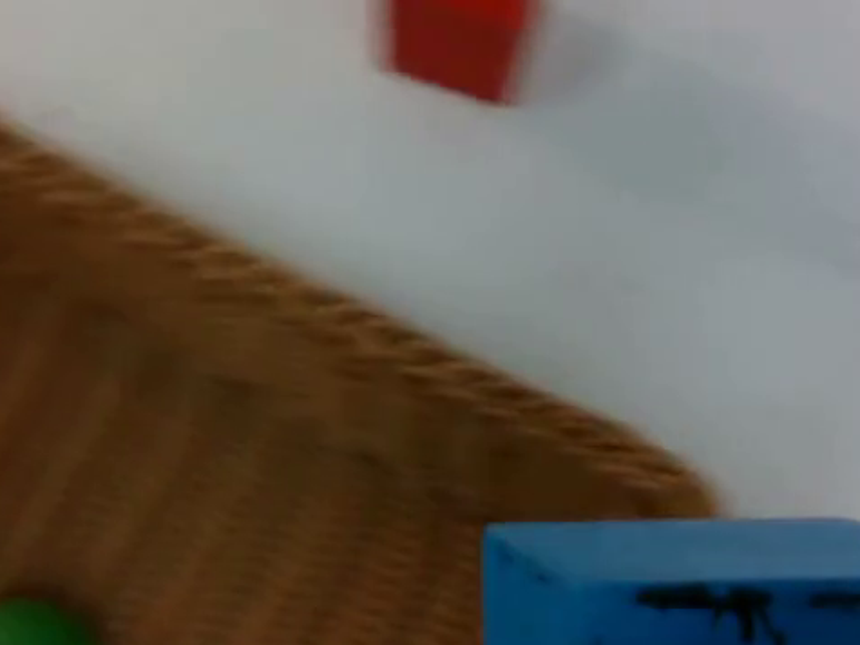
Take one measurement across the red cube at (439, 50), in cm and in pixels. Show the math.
Actual size: about 4.7 cm
Edges: (391, 50), (520, 50)
Apparent size = 520 - 391 = 129 px
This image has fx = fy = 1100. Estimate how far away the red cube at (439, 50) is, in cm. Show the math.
Distance from the camera = focal length * actual size / apparent size = 1100 * 4.7 / 129 = 40.1 cm
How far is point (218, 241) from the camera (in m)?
0.315
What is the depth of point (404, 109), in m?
0.399
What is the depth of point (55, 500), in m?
0.352
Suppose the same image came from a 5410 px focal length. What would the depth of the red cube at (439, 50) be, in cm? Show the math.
Distance from the camera = focal length * actual size / apparent size = 5410 * 4.7 / 129 = 197.1 cm
